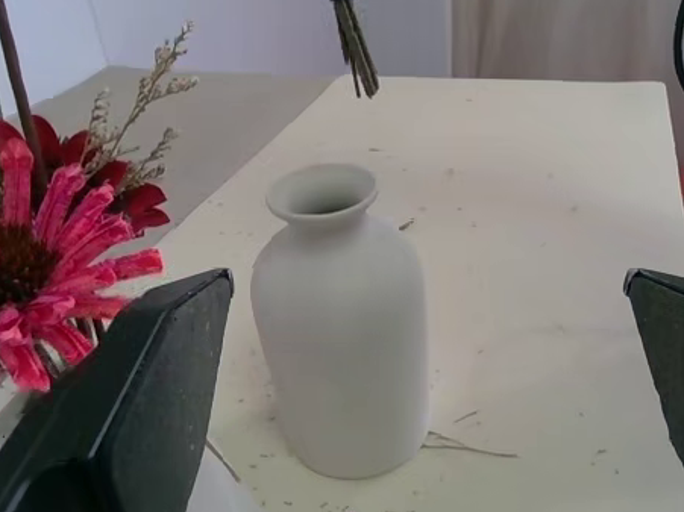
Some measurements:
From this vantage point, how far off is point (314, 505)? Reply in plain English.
The camera sees point (314, 505) at a depth of 27.8 centimeters.
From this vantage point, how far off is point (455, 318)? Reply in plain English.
The camera sees point (455, 318) at a depth of 37.2 centimeters.
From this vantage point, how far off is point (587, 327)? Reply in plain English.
The camera sees point (587, 327) at a depth of 35.3 centimeters.
